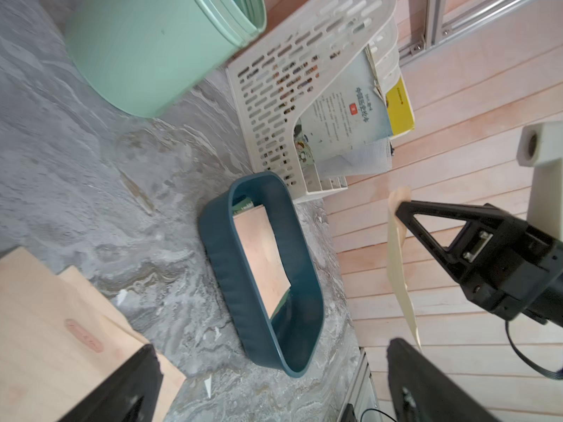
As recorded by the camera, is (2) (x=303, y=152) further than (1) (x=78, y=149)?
Yes

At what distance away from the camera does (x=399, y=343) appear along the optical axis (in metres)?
0.089

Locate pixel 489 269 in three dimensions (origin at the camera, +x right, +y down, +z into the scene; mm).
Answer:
(174, 46, 203)

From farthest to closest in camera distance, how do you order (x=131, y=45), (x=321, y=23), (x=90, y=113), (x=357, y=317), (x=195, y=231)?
(x=357, y=317) → (x=321, y=23) → (x=195, y=231) → (x=90, y=113) → (x=131, y=45)

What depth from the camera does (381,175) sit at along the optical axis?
68.5 centimetres

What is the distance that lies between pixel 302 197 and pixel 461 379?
64.0 centimetres

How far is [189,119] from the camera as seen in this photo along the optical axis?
32.2cm

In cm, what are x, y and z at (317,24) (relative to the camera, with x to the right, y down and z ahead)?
(5.4, -26.4, 36.5)

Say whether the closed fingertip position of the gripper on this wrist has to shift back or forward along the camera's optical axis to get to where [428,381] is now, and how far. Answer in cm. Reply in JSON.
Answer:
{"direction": "back", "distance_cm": 2.4}

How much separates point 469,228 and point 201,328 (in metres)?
0.281

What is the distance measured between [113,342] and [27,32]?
0.809 feet

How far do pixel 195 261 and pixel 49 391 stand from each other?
0.147m

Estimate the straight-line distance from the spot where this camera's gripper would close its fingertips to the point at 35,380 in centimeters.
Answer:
16.8

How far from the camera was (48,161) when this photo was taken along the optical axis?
0.178 meters

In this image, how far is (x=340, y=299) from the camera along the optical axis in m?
0.645

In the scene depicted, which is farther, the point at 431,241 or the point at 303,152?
the point at 303,152

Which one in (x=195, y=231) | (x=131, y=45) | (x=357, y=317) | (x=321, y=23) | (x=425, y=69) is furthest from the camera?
(x=357, y=317)

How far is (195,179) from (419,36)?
2.107 ft

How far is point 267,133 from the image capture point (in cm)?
41.0

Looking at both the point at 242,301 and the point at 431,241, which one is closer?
the point at 431,241

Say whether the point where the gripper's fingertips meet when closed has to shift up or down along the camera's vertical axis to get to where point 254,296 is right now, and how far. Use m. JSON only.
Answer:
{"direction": "down", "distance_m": 0.035}

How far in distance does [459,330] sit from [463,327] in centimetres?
1.3

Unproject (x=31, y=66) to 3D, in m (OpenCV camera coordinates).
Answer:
(-0.201, -0.109, 0.185)

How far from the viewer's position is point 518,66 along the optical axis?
55.4 centimetres

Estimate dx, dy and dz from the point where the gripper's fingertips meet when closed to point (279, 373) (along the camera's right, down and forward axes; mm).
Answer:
(0, 177, 257)

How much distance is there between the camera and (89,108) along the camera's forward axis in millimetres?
214

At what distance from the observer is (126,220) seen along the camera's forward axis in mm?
217
